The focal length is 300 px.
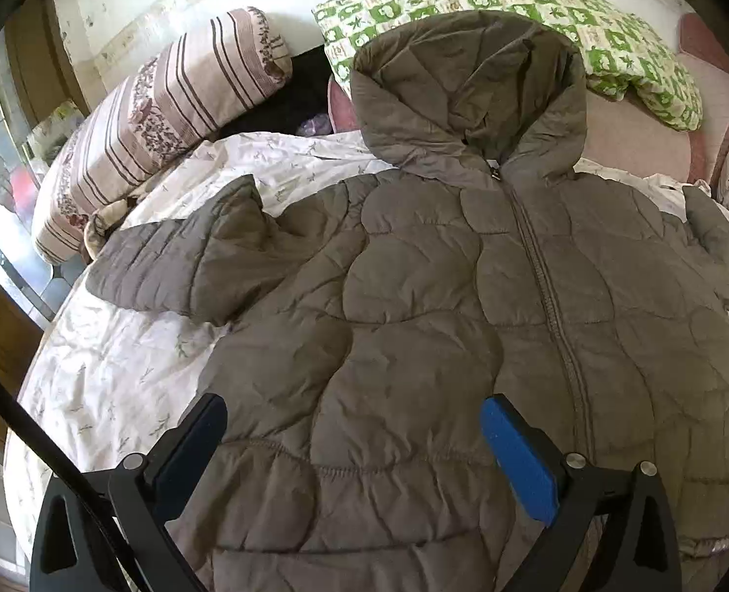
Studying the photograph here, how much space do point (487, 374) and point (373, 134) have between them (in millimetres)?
306

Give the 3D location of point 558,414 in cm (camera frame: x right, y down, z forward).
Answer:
(10.7, 6.4, 13.1)

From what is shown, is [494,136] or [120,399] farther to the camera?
[494,136]

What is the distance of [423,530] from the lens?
0.10 m

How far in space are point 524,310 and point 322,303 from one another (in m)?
0.14

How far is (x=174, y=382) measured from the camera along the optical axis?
0.21 m

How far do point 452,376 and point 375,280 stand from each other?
0.307 ft

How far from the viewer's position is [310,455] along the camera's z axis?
0.451 feet

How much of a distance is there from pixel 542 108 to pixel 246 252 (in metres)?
0.37

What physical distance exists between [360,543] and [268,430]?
78mm

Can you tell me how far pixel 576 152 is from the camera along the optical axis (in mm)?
282

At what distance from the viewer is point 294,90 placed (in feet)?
1.53

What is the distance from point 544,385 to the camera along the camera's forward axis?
0.14 meters

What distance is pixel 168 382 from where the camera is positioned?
20.7 cm

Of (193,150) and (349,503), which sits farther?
(193,150)

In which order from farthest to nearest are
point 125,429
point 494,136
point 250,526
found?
point 494,136 → point 125,429 → point 250,526

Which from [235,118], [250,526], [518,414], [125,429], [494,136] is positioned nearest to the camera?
[518,414]

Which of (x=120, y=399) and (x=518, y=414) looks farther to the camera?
(x=120, y=399)

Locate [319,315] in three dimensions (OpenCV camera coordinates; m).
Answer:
(-0.031, 0.013, 0.204)

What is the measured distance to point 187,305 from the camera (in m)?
0.21

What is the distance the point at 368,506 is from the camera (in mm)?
115

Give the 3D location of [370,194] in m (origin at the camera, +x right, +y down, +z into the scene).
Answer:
(0.007, -0.110, 0.312)

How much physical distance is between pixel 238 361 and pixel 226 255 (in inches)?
3.70
